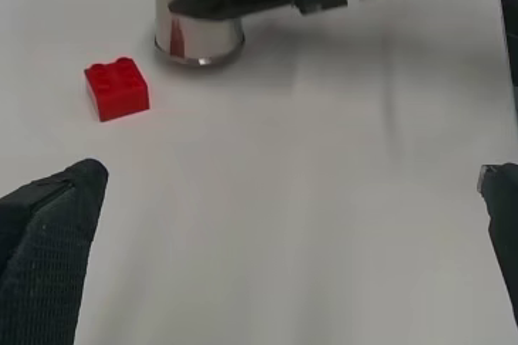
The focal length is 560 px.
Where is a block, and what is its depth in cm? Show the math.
Location: (118, 88)
Opposite edges: (90, 95), (144, 80)
Size in the image = √((144 - 90)² + (95 - 80)²) = 56 px
Actual size ≈ 3.3 cm
Distance from the camera = focal length × actual size / size in the image = 560 × 3.3 / 56 = 33.0 cm
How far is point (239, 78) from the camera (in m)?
0.377
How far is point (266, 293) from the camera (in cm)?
25.6
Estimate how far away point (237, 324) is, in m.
0.244
